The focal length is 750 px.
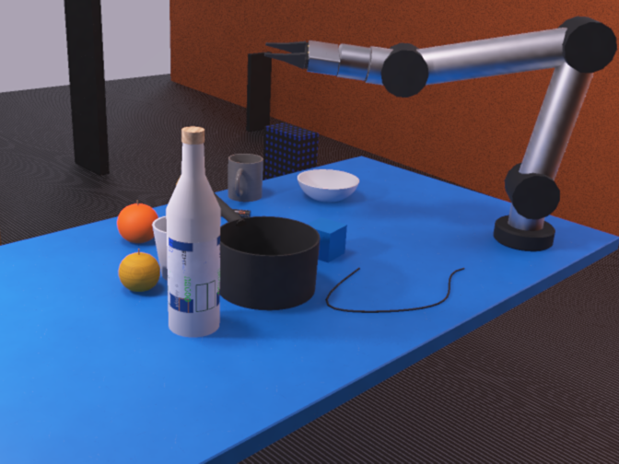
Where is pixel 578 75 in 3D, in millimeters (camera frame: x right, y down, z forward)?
(482, -279, 1345)

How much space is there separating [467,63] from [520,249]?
1.213 ft

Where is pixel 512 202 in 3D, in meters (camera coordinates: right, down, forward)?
(0.386, -0.057, 1.429)

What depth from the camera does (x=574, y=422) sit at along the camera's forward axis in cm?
208.3

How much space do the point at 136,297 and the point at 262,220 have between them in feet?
0.829

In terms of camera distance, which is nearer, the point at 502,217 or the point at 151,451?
the point at 151,451

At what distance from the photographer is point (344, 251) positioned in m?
1.395

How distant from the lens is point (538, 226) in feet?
4.796

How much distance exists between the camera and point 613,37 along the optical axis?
130.2 centimetres

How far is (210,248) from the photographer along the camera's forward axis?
1.044 metres

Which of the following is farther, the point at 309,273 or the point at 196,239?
the point at 309,273

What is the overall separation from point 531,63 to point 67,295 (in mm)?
902

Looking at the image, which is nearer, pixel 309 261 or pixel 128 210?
pixel 309 261

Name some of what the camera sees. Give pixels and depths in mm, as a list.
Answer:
- bowl (328, 182): 1726 mm
- mug (245, 177): 1607 mm
- pot (266, 272): 1147 mm

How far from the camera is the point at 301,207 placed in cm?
161.5

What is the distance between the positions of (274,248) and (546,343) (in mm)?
1480

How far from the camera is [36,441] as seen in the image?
2.792 feet

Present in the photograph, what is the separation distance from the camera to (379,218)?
1578mm
